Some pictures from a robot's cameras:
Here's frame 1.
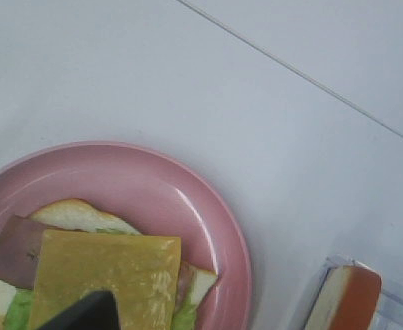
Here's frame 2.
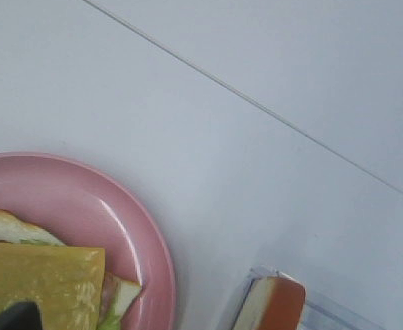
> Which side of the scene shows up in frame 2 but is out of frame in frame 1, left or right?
right
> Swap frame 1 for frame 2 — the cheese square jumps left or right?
left
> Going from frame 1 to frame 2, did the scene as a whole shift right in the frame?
no
